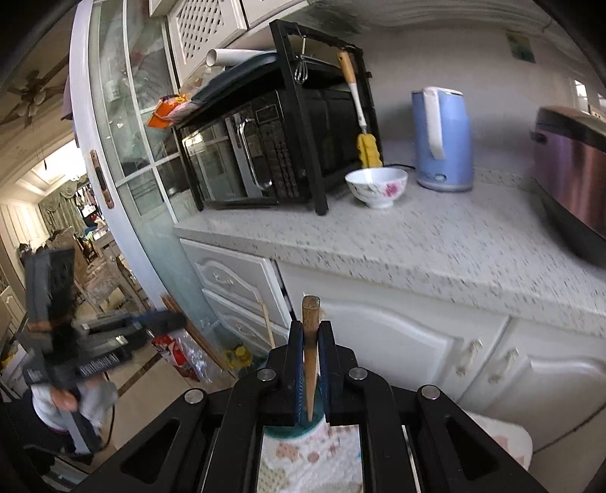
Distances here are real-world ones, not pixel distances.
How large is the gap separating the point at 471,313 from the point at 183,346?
809 millimetres

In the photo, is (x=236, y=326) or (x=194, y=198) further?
(x=236, y=326)

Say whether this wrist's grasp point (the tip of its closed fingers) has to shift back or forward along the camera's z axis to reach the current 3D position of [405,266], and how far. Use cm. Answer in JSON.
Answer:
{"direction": "forward", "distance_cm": 14.8}

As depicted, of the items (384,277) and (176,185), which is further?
(176,185)

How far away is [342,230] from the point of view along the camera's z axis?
1.282 ft

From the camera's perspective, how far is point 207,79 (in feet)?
1.14

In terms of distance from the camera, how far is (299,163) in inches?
16.16

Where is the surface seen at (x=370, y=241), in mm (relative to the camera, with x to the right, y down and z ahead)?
(97, -42, 342)

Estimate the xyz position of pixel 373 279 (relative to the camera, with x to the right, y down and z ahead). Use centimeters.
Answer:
(9.6, 1.4, 32.0)

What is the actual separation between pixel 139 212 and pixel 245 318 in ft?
1.70

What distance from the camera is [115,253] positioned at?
4.373ft

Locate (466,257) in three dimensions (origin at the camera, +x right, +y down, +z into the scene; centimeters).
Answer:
(21.4, -1.6, 25.9)

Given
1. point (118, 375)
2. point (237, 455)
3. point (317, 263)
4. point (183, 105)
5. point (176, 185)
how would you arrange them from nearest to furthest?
1. point (237, 455)
2. point (317, 263)
3. point (183, 105)
4. point (176, 185)
5. point (118, 375)

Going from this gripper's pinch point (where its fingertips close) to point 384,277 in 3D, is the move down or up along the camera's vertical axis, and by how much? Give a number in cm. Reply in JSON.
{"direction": "up", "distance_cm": 2.6}

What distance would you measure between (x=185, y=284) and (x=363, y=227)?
73.6 cm

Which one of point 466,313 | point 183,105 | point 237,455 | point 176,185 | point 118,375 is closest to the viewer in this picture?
point 237,455

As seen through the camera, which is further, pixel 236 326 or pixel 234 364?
pixel 236 326

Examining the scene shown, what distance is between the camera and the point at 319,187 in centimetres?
42.1

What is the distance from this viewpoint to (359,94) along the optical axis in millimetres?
523

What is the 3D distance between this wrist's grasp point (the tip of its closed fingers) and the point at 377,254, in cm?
21.4

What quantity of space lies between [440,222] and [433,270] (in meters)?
0.14

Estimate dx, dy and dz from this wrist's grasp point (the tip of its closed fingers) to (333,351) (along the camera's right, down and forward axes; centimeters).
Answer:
(1.1, -0.1, -3.4)

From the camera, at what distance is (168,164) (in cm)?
67.4

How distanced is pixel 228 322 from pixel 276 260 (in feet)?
1.67

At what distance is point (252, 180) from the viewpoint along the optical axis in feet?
1.66

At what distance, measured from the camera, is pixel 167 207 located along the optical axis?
2.353 feet

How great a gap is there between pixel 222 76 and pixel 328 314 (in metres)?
0.55
